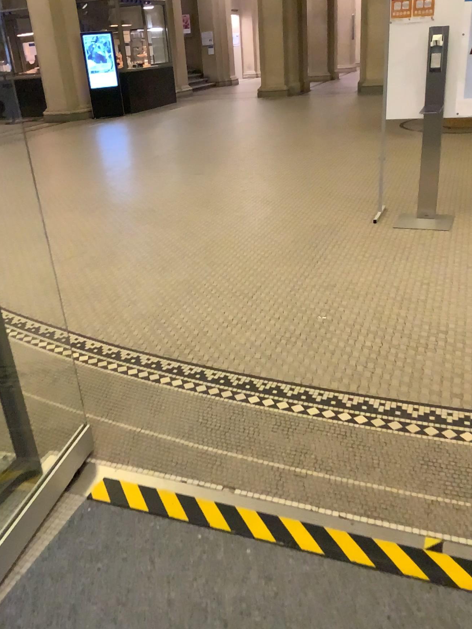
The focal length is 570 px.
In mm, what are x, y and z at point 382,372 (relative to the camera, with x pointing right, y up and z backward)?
(632, -250, -2480)

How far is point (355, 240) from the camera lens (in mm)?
4083

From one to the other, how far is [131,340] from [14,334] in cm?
69

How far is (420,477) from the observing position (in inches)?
74.5

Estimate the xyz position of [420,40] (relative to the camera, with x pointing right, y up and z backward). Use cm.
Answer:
(129, 192, -396)

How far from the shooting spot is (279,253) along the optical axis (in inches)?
155

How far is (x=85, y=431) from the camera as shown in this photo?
6.89 ft

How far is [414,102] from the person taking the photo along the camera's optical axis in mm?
4122

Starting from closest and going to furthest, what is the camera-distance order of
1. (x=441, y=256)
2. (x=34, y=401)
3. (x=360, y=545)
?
(x=360, y=545) → (x=34, y=401) → (x=441, y=256)

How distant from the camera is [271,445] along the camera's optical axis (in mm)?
2087

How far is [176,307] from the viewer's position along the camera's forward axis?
3.23 metres

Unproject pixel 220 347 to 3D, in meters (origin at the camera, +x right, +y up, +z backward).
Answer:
(-0.08, -0.16, -2.77)

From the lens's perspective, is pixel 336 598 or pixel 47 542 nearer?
pixel 336 598

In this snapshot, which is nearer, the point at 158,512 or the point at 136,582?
the point at 136,582

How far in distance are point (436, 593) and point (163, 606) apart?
71 cm

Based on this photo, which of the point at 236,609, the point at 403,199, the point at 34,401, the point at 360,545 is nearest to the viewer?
the point at 236,609

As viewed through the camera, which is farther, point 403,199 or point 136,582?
point 403,199

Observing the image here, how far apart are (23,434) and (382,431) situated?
1.30 metres

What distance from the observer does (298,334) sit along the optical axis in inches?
112

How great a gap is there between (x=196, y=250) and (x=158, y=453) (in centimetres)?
221

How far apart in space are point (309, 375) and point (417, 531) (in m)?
0.92

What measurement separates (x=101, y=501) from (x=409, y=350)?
1.51 metres

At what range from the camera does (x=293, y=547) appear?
66.4 inches
